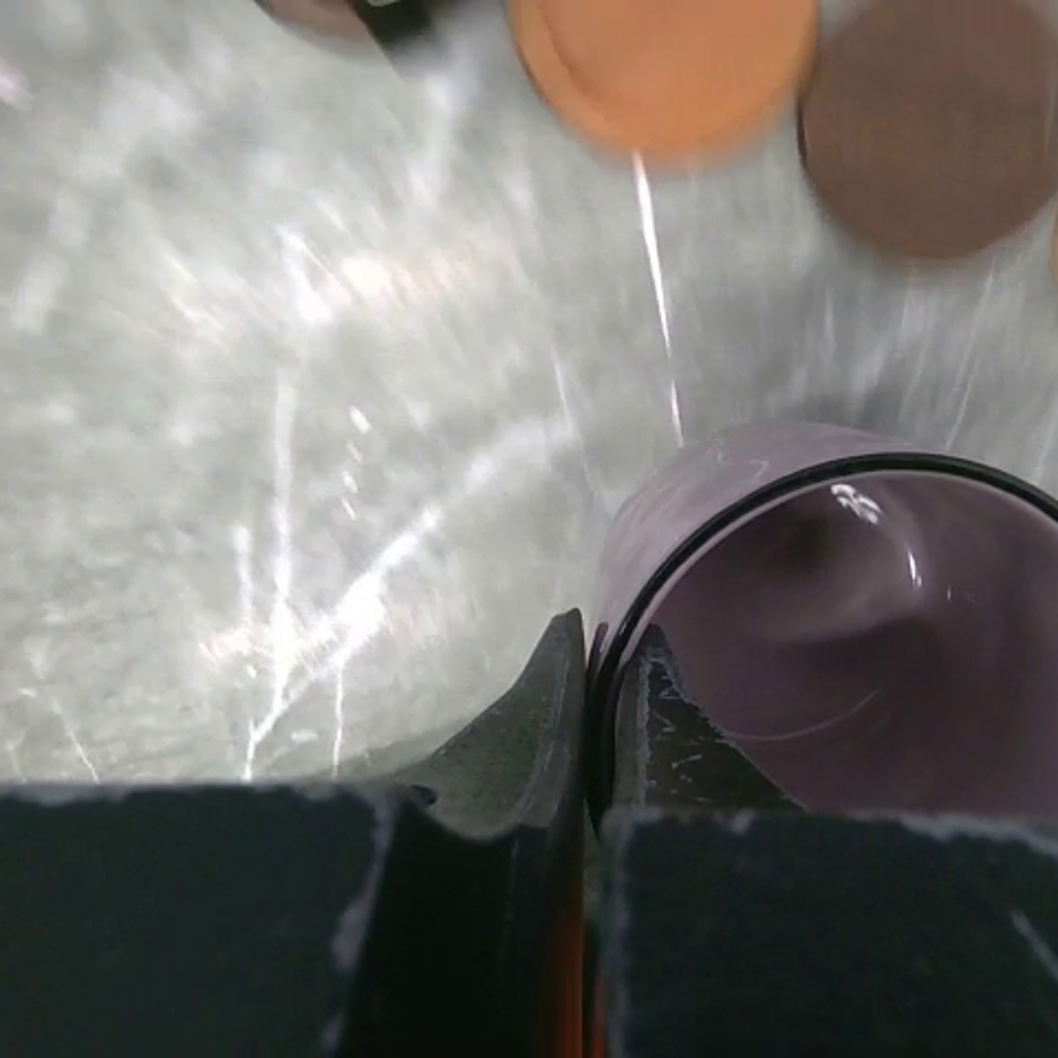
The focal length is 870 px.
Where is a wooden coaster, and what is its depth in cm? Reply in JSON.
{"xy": [673, 78], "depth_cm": 25.2}
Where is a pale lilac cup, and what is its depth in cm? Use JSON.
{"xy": [909, 633], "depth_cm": 19.2}
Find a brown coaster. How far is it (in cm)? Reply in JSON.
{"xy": [944, 104], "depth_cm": 26.0}
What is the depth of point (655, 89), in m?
0.253
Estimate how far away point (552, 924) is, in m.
0.066
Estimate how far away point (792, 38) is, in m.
0.251
